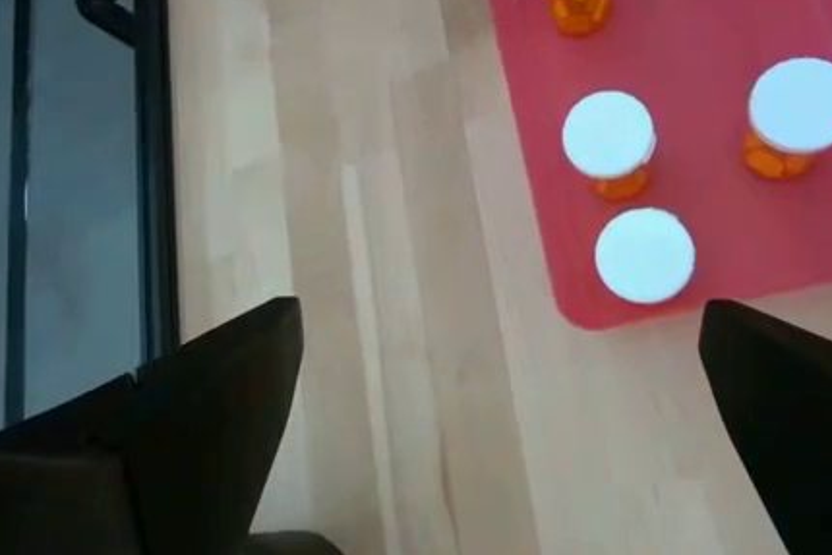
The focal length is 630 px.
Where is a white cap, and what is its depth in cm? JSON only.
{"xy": [807, 97], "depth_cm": 28.8}
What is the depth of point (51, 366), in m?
1.635
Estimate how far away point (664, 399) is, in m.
0.340
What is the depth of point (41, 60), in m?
1.939
